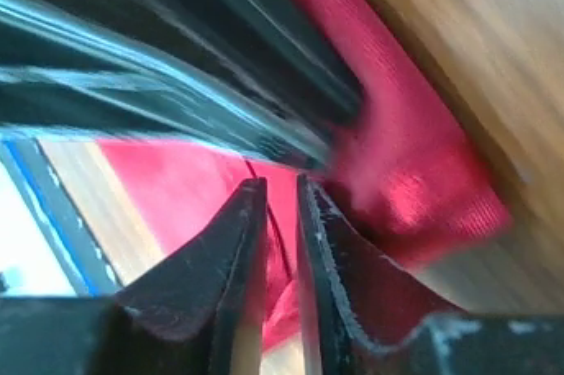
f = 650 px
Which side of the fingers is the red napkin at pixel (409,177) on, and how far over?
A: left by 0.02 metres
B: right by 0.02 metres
B
